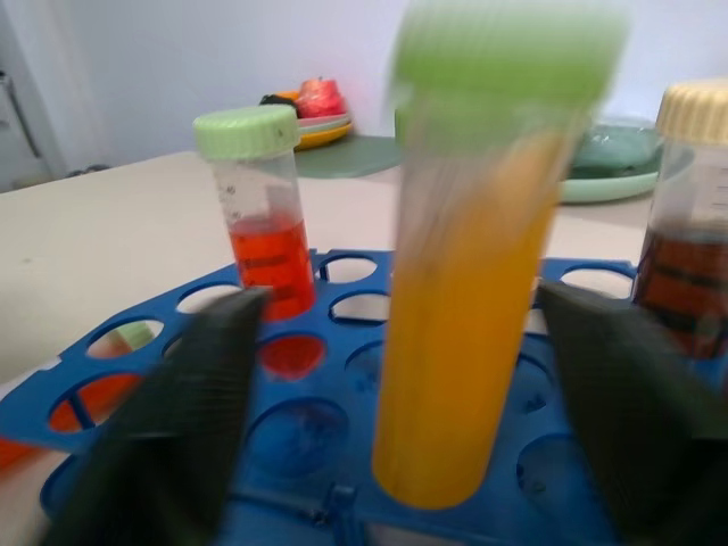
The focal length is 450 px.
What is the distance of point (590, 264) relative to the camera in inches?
7.27

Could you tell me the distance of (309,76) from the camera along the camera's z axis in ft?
2.397

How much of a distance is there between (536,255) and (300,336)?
0.104m

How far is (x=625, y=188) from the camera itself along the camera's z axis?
0.354 metres

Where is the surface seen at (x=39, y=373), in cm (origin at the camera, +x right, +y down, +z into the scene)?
(-10.8, 3.5, 15.1)

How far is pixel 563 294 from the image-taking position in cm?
8.9

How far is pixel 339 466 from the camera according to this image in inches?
4.24

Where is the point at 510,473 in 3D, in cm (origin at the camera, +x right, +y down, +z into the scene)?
(3.4, 4.5, 10.1)

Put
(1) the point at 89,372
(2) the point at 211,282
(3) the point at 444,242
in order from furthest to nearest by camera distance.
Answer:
(2) the point at 211,282 → (1) the point at 89,372 → (3) the point at 444,242

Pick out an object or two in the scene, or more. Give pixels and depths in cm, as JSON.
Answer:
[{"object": "yellow-orange tube", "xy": [465, 296], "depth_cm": 7.4}]

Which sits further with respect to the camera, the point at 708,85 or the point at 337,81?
the point at 337,81

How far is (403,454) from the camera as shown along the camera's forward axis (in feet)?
0.307

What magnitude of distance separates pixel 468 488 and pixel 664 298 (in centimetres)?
8.4

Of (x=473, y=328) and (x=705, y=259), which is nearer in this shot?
(x=473, y=328)

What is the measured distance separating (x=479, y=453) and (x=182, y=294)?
14.6 cm

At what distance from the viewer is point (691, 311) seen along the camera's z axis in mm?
126

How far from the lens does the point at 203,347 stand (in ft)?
0.243

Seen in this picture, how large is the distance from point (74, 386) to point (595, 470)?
149 millimetres
